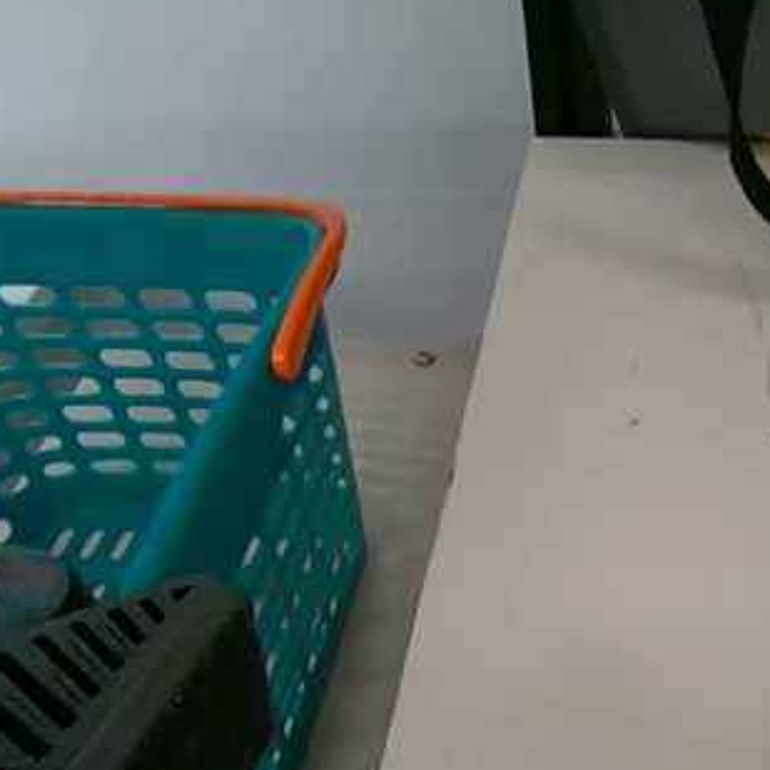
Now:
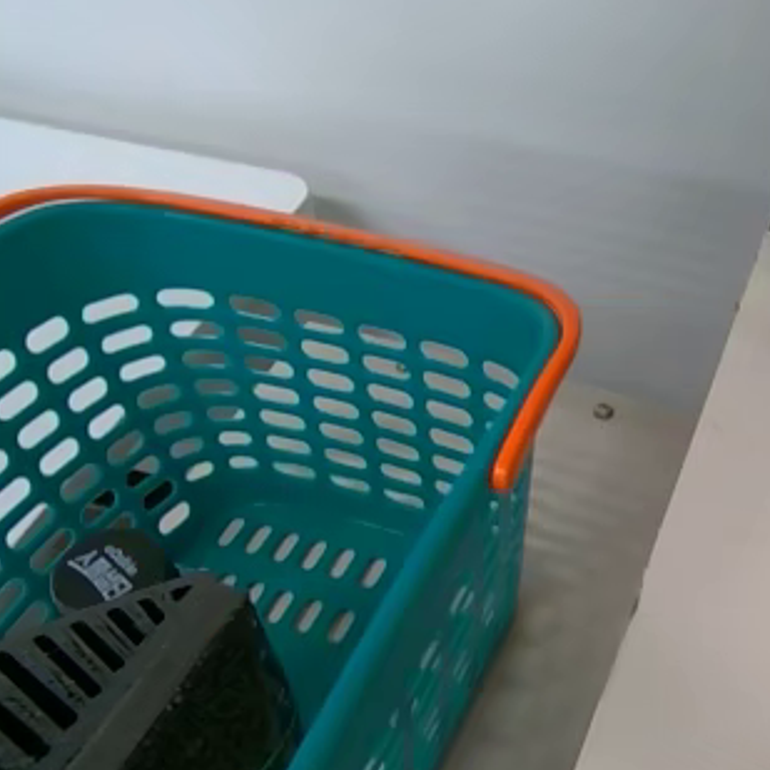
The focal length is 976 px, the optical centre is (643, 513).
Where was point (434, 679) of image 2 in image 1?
[269, 591]
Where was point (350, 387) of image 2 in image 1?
[147, 361]
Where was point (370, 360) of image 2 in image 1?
[160, 326]
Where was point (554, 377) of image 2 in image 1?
[322, 265]
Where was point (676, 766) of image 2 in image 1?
[513, 605]
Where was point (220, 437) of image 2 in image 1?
[27, 445]
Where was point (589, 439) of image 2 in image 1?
[414, 386]
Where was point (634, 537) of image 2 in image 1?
hidden
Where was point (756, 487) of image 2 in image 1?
[554, 354]
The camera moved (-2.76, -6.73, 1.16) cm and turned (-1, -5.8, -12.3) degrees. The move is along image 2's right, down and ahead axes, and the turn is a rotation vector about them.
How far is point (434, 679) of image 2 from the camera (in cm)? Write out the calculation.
In image 1: (269, 591)
Lens distortion: small
Without the rotation = (269, 591) rotated by (1, 5.8, 12.3) degrees = (372, 503)
Parallax in y = 503 - 679 = -176 px
Pixels from centre = 503 - 513 = -10 px
Depth = (focal length × move down - pixels from centre × move ahead) / parallax = (976 × (-6.73) - (-10) × 1.16) / (-176) = (-6568.48 - (-11.6)) / (-176) = -6556.88 / (-176) = 37.3 cm
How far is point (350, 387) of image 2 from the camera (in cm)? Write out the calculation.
In image 1: (147, 361)
Lens distortion: small
Without the rotation = (147, 361) rotated by (1, 5.8, 12.3) degrees = (306, 262)
Parallax in y = 262 - 387 = -125 px
Pixels from centre = 262 - 513 = -251 px
Depth = (focal length × move down - pixels from centre × move ahead) / parallax = (976 × (-6.73) - (-251) × 1.16) / (-125) = (-6568.48 - (-291.16)) / (-125) = -6277.32 / (-125) = 50.2 cm
